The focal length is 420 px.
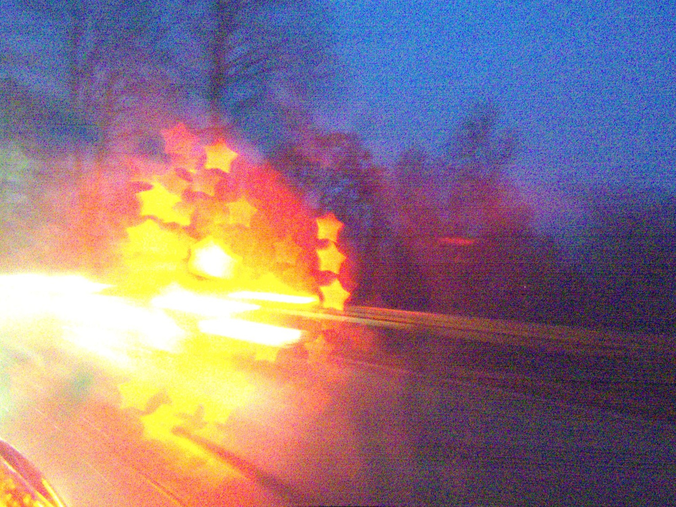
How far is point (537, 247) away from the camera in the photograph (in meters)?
59.7

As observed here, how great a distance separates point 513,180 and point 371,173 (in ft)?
58.3

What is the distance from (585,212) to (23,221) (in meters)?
54.7

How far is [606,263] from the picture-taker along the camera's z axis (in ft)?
86.7

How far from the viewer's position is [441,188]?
145ft

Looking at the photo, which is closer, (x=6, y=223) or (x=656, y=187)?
(x=656, y=187)

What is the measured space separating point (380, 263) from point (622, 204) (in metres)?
30.1

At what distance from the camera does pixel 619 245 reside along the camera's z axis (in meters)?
27.2

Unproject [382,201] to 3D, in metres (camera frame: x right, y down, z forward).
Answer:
(5.19, -5.71, 47.72)

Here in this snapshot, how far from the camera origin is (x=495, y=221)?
39.4m

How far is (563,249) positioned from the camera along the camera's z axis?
191ft

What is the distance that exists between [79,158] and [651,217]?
113ft

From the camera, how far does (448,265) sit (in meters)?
45.9

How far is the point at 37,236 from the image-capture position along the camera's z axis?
38.6 metres

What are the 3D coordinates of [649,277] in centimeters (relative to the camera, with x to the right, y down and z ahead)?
(1946, 145, 2570)

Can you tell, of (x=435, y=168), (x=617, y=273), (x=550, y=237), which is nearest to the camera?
(x=617, y=273)

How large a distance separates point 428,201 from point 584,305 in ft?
69.3

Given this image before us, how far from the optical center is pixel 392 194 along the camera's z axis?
46.0 metres

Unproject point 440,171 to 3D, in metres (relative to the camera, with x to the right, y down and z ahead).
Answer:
(11.87, -9.23, 48.20)

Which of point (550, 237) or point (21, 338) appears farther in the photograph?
point (550, 237)

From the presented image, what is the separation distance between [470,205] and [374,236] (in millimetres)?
14564

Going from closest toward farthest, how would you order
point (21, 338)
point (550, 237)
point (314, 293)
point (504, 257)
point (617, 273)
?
point (314, 293)
point (21, 338)
point (617, 273)
point (504, 257)
point (550, 237)

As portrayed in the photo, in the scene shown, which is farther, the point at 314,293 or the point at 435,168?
the point at 435,168
